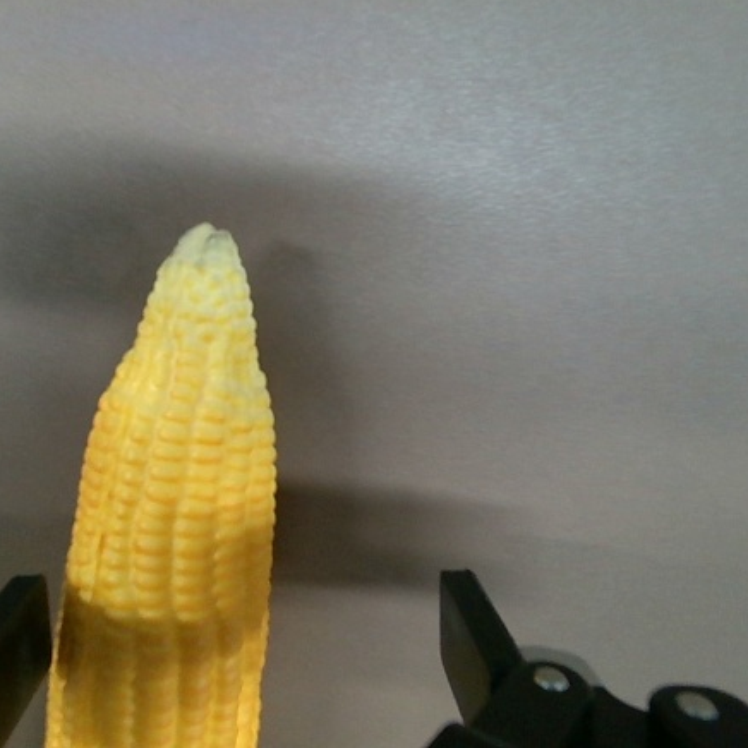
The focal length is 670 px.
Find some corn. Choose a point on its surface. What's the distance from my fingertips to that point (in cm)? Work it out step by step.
Where the fingertips would meet: at (247, 580), depth ≈ 16.4 cm
Corn: at (162, 627), depth ≈ 13.1 cm
Forward = object depth − fingertip depth = 13.1 − 16.4 = -3.3 cm
Right of the fingertips ≈ -1.5 cm
Down from the fingertips ≈ -0.3 cm
Total distance = √(forward² + right² + down²) = √((-3.3)² + (-1.5)² + (-0.3)²) = 3.6 cm
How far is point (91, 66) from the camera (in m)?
0.15
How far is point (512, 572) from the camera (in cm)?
17.2
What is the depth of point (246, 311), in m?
0.14
